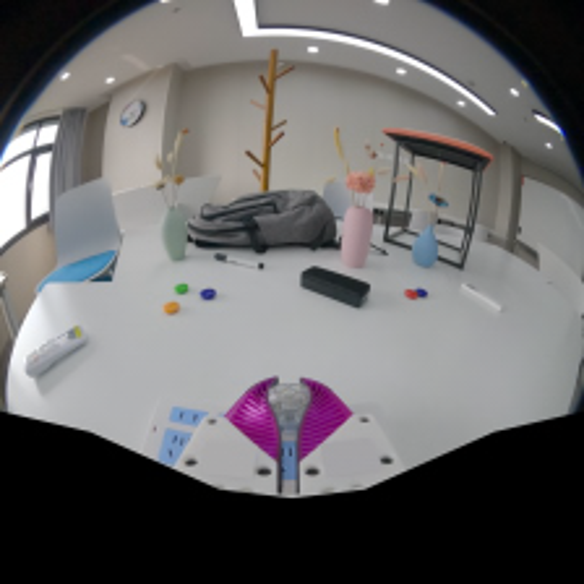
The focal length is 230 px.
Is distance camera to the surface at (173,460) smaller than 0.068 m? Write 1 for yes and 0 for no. 0
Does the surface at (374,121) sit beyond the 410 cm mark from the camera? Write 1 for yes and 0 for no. 0
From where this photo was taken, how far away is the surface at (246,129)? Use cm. 210.0
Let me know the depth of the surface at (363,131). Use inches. 86.5
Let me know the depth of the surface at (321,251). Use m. 0.685
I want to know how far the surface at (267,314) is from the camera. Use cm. 37.3
